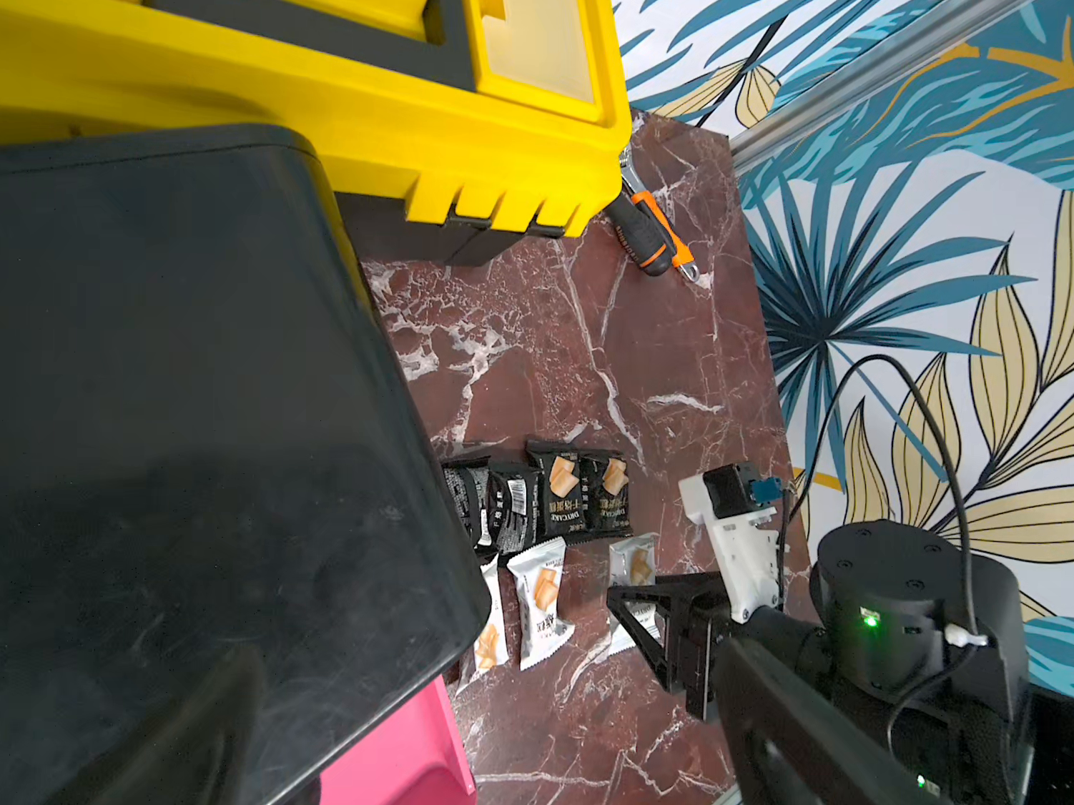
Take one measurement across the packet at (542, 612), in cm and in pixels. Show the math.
Actual span ≈ 8.5 cm
Endpoints: (535, 546), (548, 656)
Span in pixels = √((548 - 535)² + (656 - 546)²) = 111 px
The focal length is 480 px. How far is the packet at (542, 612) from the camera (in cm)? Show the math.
Depth = focal length × actual span / span in pixels = 480 × 8.5 / 111 = 36.8 cm
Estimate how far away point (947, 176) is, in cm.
52.5
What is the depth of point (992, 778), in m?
0.20
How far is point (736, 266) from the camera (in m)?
0.64
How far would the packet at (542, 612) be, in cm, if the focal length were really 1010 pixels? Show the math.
Depth = focal length × actual span / span in pixels = 1010 × 8.5 / 111 = 77.3 cm
